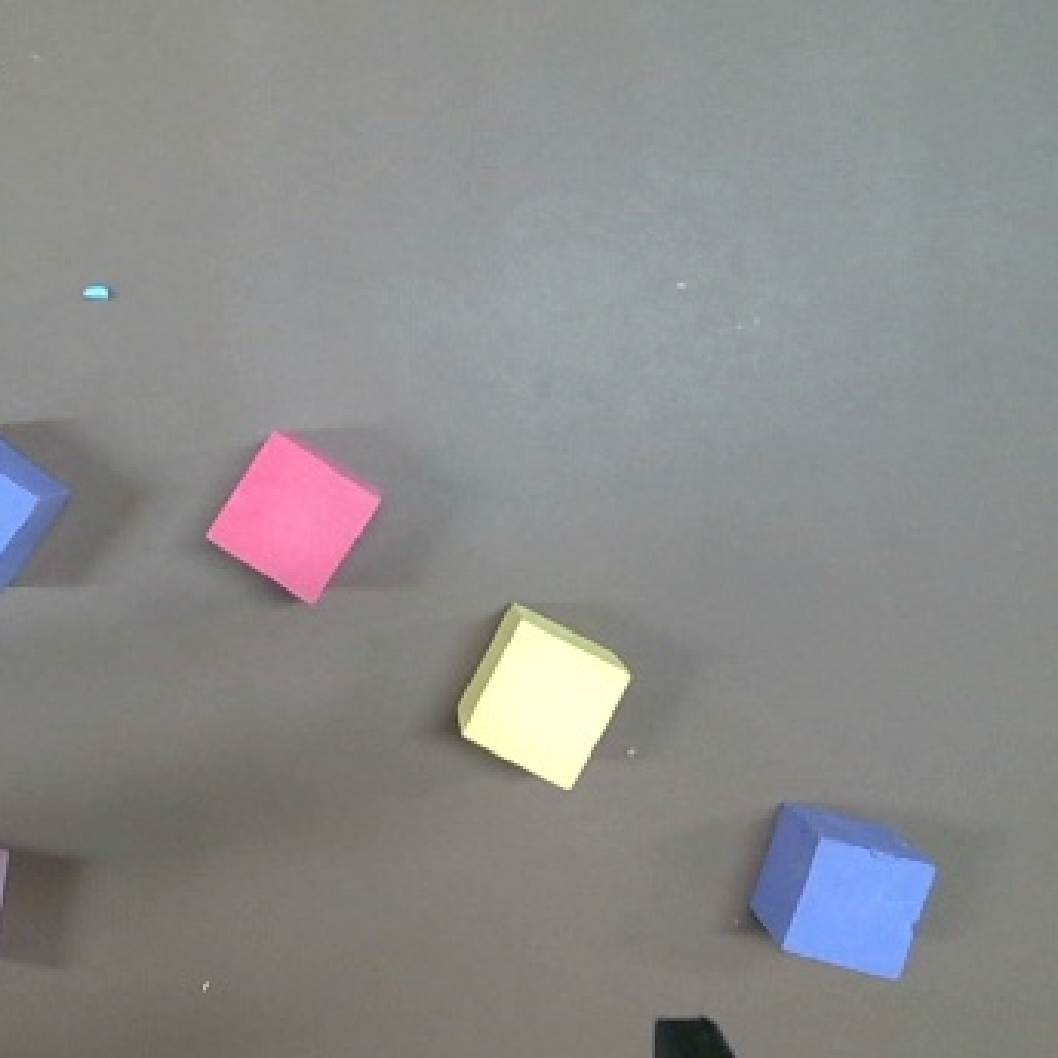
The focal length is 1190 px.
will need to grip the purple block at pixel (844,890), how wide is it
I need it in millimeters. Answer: 79
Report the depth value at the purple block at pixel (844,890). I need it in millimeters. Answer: 562
